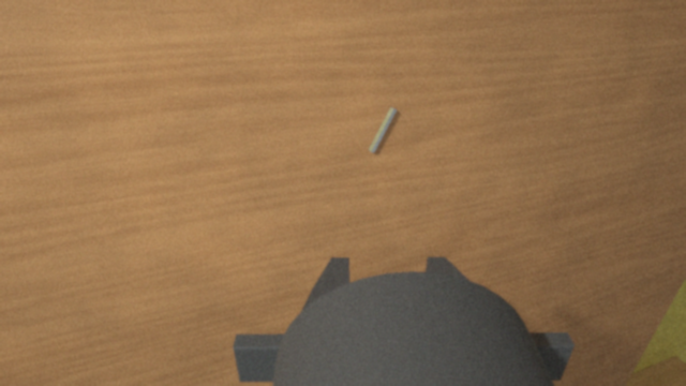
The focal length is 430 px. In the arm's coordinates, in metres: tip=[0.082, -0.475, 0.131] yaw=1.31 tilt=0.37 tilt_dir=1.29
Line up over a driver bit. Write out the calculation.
Driver bit: pixel (382, 130)
Going straight down, the gripper lands at: (289, 128)
Offset right in the image: about 0.071 m
Offset up in the image: about -0.010 m
Image right, in the arm's axes = (cos(yaw), sin(yaw)) = (cos(1.31), sin(1.31)) = (0.258, 0.966)
Image up, in the arm's axes = (-sin(yaw), cos(yaw)) = (-0.966, 0.258)
Move = offset right * image right + offset up * image up = 0.071 * (0.258, 0.966) + (-0.010) * (-0.966, 0.258) = (0.028, 0.066) m
Goal = tip + move = (0.082, -0.475) + (0.028, 0.066) = (0.110, -0.409) m
Length of the move = sqrt(0.028^2 + 0.066^2) = 0.072 m
Lined up already (within 0.02 m)? 0.072 >= 0.02, so no
